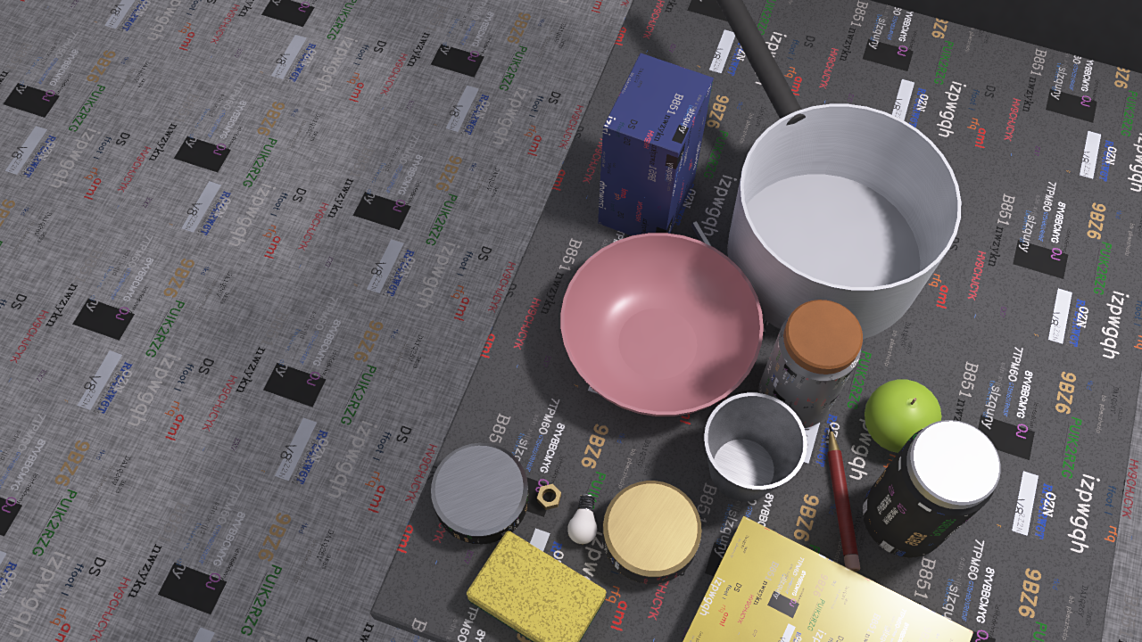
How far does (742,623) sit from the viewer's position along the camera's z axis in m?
0.950

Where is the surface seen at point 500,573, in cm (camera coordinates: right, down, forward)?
(-6.0, 21.5, 97.5)

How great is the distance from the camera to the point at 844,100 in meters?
1.229

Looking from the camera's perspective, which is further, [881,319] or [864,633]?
[881,319]

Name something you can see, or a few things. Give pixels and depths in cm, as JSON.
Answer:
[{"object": "bulb", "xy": [583, 522], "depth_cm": 99.7}, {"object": "sponge", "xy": [535, 593], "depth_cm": 96.8}]

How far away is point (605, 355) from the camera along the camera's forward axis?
3.570ft

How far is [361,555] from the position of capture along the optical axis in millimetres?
1813

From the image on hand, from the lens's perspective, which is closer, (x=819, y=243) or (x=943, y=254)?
(x=943, y=254)

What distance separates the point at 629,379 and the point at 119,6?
66.96 inches

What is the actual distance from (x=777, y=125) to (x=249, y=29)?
4.969 ft

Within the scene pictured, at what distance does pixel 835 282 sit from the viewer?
3.698 feet

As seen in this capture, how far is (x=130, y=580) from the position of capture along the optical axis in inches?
70.61

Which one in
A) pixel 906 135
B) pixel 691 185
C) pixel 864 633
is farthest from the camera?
pixel 691 185

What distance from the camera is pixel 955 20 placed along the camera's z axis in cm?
127.4

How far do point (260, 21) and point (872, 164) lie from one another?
1.531 meters

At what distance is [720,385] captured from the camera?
1.056 metres

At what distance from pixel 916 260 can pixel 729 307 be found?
203mm

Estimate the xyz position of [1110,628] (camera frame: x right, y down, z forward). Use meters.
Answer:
(0.833, 0.475, 1.771)
